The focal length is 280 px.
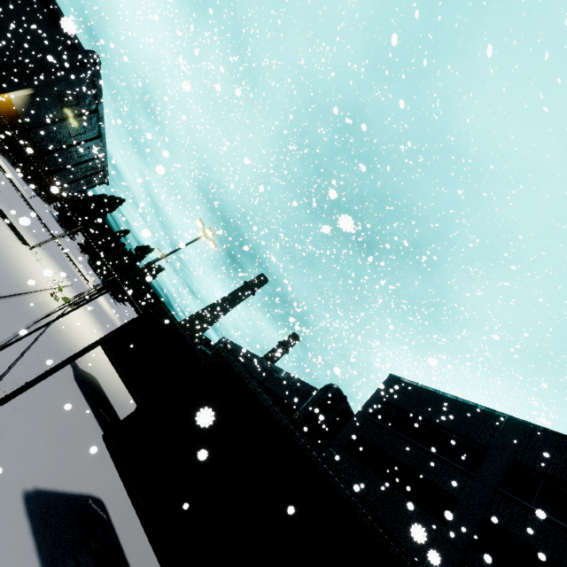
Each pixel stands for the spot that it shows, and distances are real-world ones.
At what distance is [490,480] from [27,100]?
59734mm

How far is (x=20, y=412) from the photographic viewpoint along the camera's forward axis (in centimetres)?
627

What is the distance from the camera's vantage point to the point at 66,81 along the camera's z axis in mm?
36656

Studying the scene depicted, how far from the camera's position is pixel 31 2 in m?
35.0

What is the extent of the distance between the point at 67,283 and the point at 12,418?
18.0 meters

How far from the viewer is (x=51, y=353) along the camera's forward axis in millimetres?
9820

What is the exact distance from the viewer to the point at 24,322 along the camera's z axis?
941cm

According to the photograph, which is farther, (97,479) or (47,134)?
(47,134)

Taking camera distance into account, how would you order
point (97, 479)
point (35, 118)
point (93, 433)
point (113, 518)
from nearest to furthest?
1. point (113, 518)
2. point (97, 479)
3. point (93, 433)
4. point (35, 118)

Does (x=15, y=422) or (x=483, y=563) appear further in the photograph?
(x=483, y=563)

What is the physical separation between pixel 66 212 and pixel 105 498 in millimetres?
76471

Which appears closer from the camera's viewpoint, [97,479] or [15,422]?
[15,422]

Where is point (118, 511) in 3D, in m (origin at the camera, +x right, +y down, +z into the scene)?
(-4.22, 5.82, 7.24)

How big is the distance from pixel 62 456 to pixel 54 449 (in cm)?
27

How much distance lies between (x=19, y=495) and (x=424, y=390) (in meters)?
21.6

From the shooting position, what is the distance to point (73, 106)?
141 feet

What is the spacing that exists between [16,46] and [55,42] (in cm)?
423

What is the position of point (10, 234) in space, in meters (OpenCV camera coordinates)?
(-15.02, -2.70, 15.58)

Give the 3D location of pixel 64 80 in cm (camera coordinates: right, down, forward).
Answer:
(-2816, -2611, 3641)

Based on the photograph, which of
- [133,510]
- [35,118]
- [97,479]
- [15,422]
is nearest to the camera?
[15,422]

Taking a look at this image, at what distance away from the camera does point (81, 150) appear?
11.5 meters

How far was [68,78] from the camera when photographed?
3662 centimetres

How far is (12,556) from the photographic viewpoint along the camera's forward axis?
3961mm
